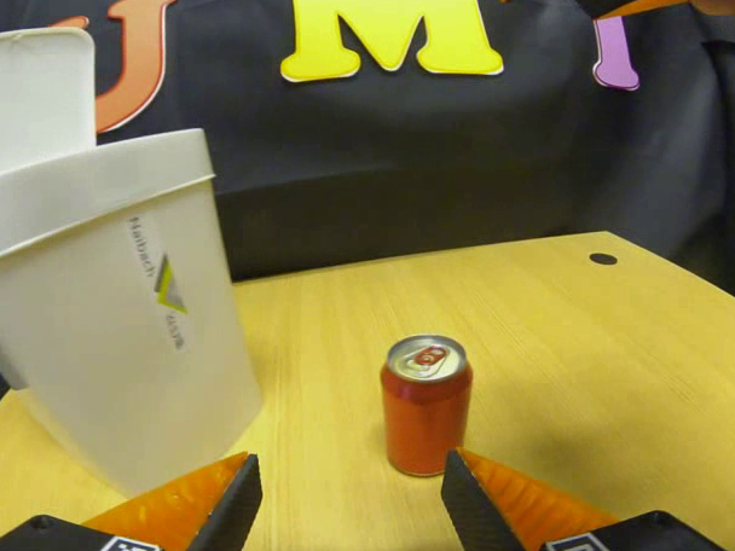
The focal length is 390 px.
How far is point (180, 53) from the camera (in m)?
0.39
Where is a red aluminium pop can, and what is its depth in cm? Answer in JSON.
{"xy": [426, 372], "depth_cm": 22.7}
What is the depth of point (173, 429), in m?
0.25
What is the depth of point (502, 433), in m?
0.30
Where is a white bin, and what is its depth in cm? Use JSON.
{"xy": [71, 225], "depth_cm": 16.1}
